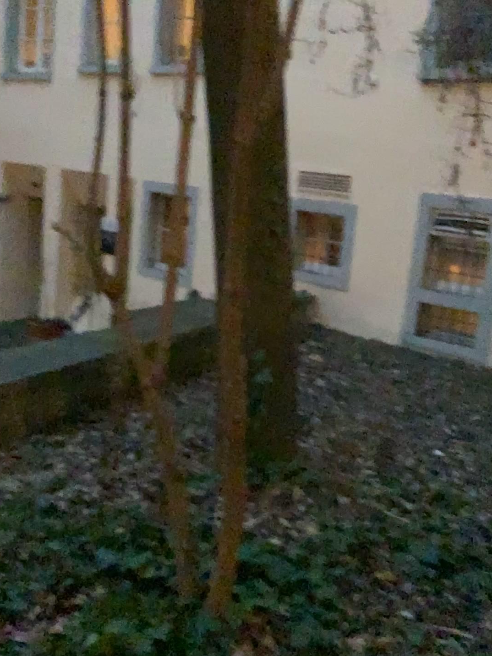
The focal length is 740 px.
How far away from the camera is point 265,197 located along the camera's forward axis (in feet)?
9.99

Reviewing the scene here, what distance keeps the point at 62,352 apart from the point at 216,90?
6.64 ft

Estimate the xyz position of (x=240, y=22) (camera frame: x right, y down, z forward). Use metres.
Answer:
(-0.02, -1.22, 2.91)

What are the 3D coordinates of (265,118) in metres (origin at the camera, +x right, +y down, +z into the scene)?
(0.08, -0.87, 3.02)

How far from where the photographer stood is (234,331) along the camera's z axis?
1.88 m

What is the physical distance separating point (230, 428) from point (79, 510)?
135cm

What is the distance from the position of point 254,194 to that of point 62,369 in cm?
195

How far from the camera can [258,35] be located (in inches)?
115

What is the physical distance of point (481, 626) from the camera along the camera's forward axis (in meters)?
2.37

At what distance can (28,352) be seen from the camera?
168 inches

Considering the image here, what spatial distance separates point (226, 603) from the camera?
7.12 feet

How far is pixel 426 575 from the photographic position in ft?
8.52

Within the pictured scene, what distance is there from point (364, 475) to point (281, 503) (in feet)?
1.96

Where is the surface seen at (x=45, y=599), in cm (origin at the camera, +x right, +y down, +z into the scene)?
(-63, 85, 235)

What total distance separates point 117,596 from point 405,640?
88 centimetres

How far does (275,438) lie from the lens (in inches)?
118

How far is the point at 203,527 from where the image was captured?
2.29m
